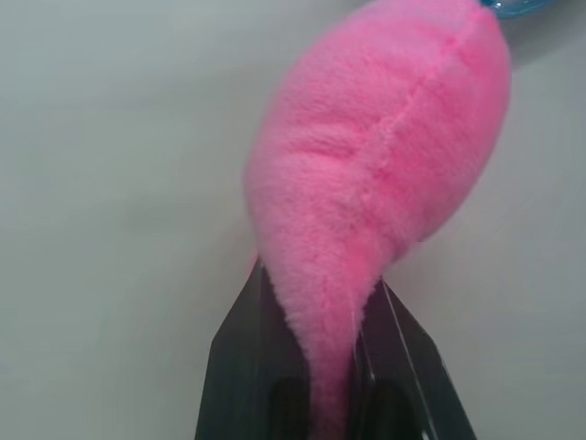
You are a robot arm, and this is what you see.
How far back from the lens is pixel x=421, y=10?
Approximately 3.3 in.
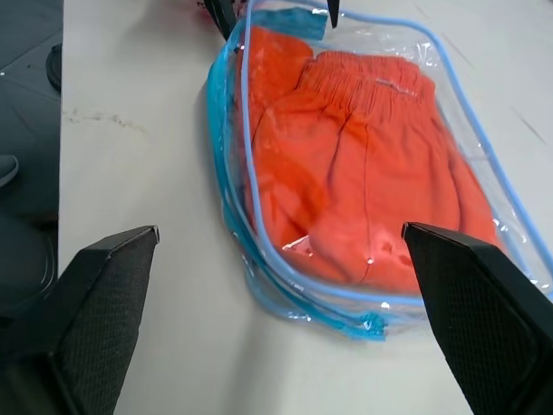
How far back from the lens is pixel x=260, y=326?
Approximately 6.8 in.
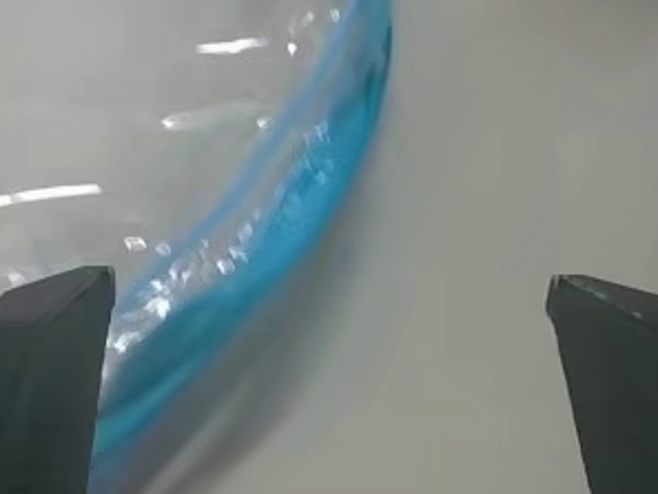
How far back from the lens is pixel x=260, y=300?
Approximately 8.6 in.
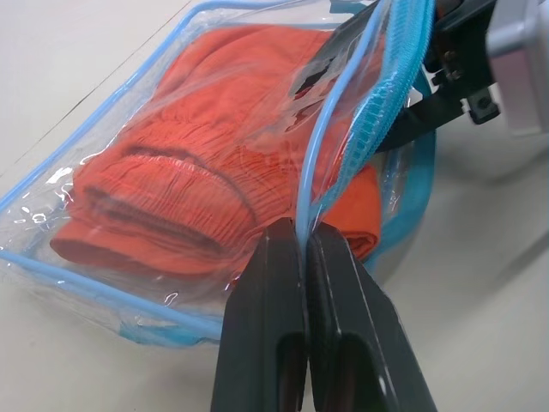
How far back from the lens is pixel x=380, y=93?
Approximately 3.6 in.
